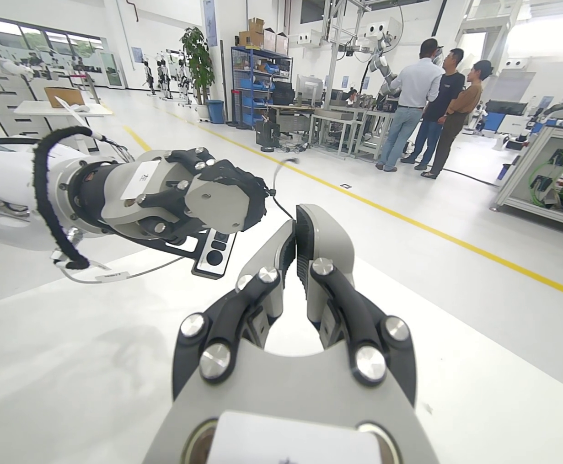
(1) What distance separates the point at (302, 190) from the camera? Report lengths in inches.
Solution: 95.4 in
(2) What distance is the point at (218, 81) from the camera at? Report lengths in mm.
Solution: 4366 mm
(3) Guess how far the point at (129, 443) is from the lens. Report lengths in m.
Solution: 0.235 m
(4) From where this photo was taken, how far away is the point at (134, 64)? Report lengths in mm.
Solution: 5340 mm
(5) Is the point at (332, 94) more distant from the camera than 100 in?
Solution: yes
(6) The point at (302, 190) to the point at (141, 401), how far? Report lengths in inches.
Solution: 90.9 in
